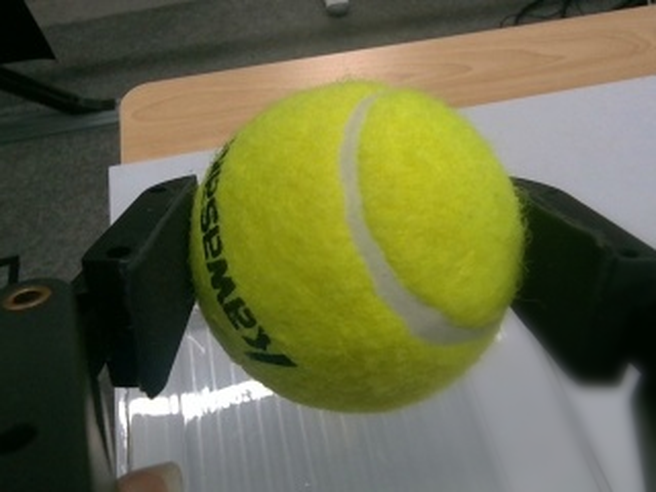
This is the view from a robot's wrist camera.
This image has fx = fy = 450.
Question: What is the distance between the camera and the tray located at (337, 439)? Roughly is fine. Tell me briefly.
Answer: The tray located at (337, 439) sits 22 centimetres from the camera.

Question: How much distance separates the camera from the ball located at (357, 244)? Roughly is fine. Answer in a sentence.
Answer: The distance from the camera to the ball located at (357, 244) is 6 centimetres.

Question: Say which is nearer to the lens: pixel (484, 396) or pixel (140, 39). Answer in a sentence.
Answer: Out of pixel (484, 396) and pixel (140, 39), closest to the camera is pixel (484, 396).

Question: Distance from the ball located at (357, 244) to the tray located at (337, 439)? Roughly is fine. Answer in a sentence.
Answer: The Euclidean distance from the tray located at (337, 439) to the ball located at (357, 244) measures 18 centimetres.

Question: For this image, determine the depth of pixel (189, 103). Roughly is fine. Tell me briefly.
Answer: Pixel (189, 103) lies at roughly 36 centimetres from the camera.

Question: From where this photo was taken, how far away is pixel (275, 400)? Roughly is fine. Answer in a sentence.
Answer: Judging by eye, pixel (275, 400) is 22 centimetres from the camera.

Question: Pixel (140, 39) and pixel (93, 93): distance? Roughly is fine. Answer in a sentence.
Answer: The direct distance between pixel (140, 39) and pixel (93, 93) works out to 24 centimetres.

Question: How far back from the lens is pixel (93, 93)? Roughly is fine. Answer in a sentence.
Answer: From where the picture was taken, pixel (93, 93) is about 122 centimetres away.

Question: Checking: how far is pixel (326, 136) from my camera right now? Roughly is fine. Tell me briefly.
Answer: From the lens, pixel (326, 136) is about 6 centimetres away.

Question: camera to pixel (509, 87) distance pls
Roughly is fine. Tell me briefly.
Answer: The range from the camera to pixel (509, 87) is 37 centimetres.

